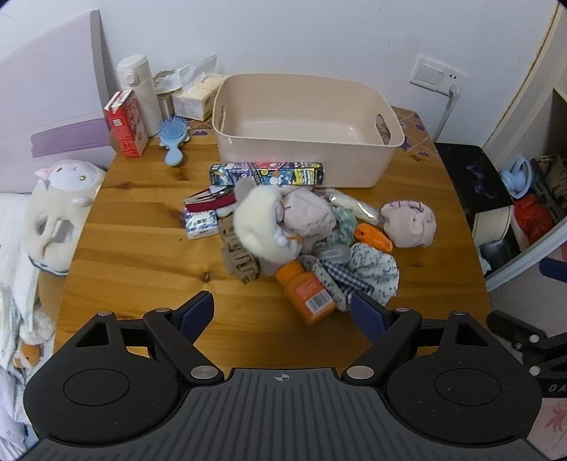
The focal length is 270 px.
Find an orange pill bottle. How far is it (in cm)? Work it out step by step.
Position in the image: (304, 290)
Endpoints: (290, 301), (318, 280)
Apparent size = √((318 − 290)² + (301 − 280)²) = 35 px
Real size ≈ 4.3 cm
Distance = focal length × real size ÷ apparent size = 270 × 4.3 ÷ 35 = 33.2 cm
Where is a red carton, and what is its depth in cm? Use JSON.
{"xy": [123, 114], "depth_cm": 37.4}
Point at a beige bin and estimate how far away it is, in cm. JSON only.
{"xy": [266, 117], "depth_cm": 52.9}
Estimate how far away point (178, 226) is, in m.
0.405
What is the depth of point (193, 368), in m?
0.062
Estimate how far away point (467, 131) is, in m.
0.700
